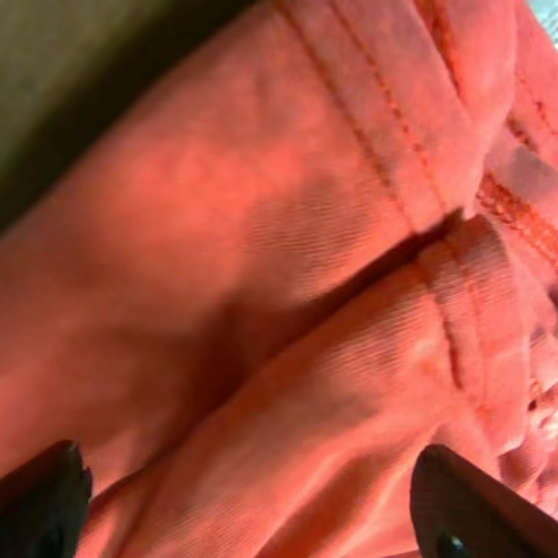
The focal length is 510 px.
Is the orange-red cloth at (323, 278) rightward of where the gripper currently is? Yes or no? yes
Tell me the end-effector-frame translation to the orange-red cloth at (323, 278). right by 1.4 centimetres / up by 3.3 centimetres / forward by 1.4 centimetres
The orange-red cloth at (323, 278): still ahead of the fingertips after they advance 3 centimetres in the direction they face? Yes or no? no
